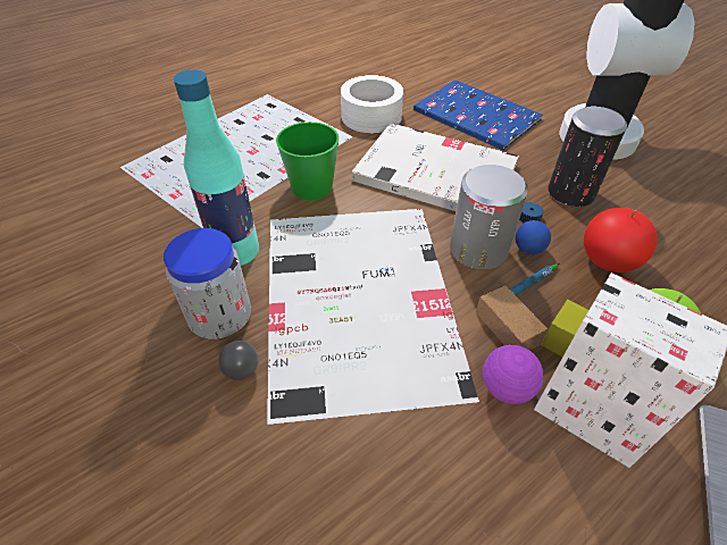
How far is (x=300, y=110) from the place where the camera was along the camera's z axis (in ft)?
2.85

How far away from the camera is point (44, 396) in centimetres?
49.9

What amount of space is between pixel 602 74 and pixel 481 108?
0.685 feet

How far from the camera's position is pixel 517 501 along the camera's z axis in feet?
1.42

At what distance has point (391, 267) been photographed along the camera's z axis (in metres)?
0.62

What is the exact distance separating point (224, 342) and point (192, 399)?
2.79 inches

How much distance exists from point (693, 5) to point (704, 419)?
1.18m

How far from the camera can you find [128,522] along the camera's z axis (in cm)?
42.1

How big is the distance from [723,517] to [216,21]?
48.52 inches

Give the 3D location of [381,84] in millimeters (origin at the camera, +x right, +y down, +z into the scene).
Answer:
(30, -322, 851)

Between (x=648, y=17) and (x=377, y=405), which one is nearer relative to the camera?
(x=377, y=405)

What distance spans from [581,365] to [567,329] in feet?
0.33

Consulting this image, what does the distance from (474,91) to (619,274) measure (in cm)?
45.1

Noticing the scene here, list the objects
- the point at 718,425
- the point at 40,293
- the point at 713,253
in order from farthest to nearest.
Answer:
the point at 713,253, the point at 40,293, the point at 718,425

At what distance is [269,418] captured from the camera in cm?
48.4

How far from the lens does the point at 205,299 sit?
1.608 feet

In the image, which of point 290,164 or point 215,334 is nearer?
point 215,334

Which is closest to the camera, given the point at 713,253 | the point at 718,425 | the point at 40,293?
the point at 718,425

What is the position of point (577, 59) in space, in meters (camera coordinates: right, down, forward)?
(0.434, -0.431, 1.007)

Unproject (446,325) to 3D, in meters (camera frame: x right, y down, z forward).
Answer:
(0.094, 0.060, 0.560)

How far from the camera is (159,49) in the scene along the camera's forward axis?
1032 millimetres

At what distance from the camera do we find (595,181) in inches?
26.04

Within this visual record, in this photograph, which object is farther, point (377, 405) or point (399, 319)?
point (399, 319)
